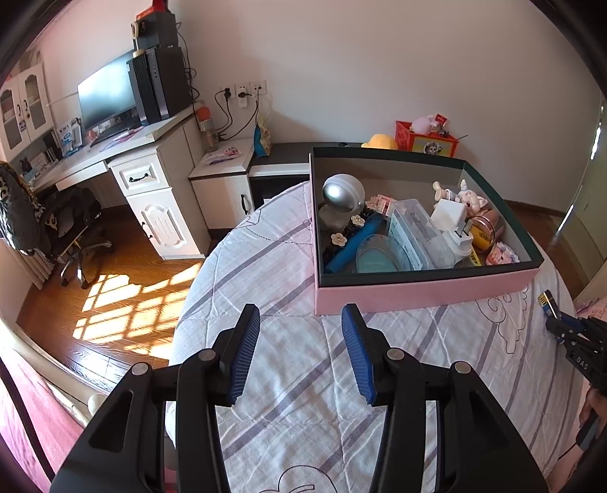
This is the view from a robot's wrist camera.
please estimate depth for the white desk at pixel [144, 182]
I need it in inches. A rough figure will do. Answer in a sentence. The distance from the camera to the white desk is 33 in.
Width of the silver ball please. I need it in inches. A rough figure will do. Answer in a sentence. The breadth of the silver ball is about 2 in.
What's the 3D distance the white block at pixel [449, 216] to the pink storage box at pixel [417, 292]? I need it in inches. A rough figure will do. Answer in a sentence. From the white block to the pink storage box it is 5 in.
